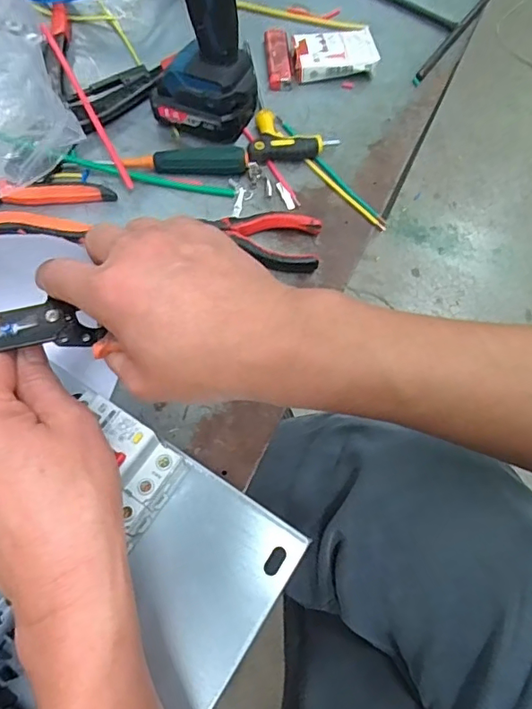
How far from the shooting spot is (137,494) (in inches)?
12.10

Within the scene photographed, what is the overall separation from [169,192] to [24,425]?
301 mm

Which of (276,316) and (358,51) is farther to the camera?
(358,51)

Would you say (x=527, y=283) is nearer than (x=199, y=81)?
No

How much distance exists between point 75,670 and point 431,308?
3.552ft

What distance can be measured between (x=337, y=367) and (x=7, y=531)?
0.16 m

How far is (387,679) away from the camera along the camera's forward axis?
37.9 centimetres

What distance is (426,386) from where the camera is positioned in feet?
0.77

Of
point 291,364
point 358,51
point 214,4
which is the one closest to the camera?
point 291,364

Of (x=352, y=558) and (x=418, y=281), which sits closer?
(x=352, y=558)

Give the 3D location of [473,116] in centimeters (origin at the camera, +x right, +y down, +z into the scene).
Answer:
(53.2, -61.1, 129.8)

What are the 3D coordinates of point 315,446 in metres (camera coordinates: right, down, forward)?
(0.041, 0.075, 0.413)

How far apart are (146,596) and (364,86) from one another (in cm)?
53.3

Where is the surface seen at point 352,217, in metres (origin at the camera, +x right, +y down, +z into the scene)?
(0.081, -0.128, 0.472)

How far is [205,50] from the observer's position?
17.40 inches

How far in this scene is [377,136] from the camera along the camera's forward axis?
20.26 inches

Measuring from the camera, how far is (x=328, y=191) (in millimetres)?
486

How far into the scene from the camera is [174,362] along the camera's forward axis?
24.2 cm

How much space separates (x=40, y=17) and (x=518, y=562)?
26.16 inches

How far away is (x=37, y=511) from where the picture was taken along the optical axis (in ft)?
0.73

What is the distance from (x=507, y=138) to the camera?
1.32m

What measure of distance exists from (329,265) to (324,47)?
25.8 centimetres

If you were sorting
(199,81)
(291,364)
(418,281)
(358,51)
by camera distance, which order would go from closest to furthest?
(291,364) < (199,81) < (358,51) < (418,281)
